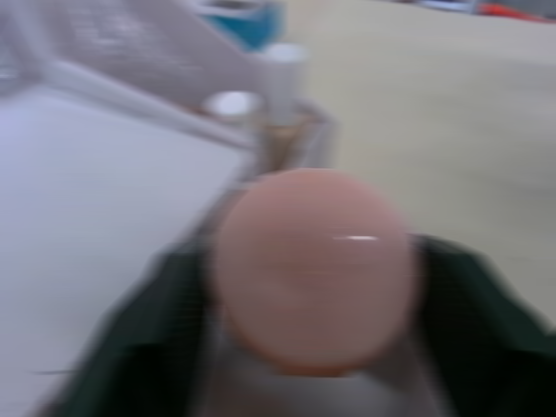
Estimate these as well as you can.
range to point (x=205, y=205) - 118mm
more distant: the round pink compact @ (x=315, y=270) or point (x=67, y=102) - point (x=67, y=102)
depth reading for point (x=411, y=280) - 83mm
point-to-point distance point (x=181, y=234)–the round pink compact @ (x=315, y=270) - 44mm
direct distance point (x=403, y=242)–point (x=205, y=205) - 65mm
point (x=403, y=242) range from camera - 87mm
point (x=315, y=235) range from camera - 86mm
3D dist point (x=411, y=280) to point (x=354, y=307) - 16mm
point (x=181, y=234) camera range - 105mm
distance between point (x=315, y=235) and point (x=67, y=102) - 140mm
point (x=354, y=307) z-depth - 79mm
